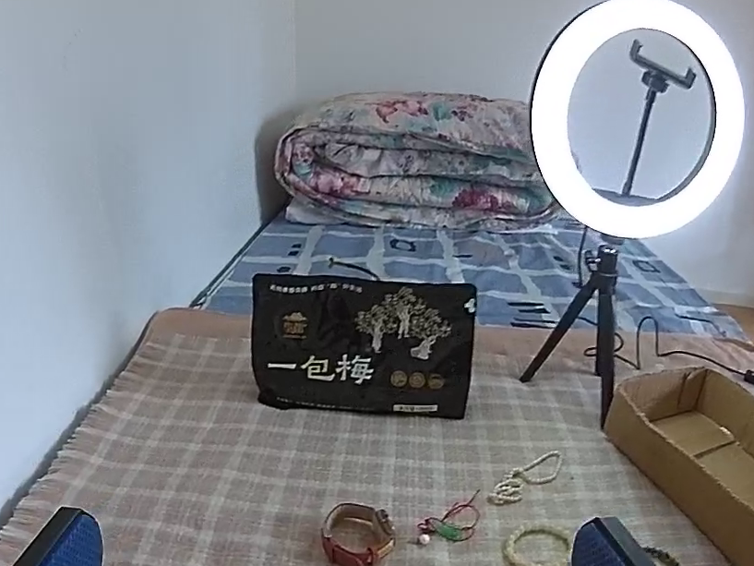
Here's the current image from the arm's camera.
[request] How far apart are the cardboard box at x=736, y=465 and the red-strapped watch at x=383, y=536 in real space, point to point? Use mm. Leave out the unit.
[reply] 412
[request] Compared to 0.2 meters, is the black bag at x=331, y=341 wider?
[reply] no
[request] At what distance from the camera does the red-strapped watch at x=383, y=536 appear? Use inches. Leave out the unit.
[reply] 17.5
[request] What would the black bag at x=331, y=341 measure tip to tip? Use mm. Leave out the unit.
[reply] 235
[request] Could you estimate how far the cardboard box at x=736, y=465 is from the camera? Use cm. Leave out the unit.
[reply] 50.4
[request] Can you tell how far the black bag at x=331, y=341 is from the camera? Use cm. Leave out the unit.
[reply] 61.0
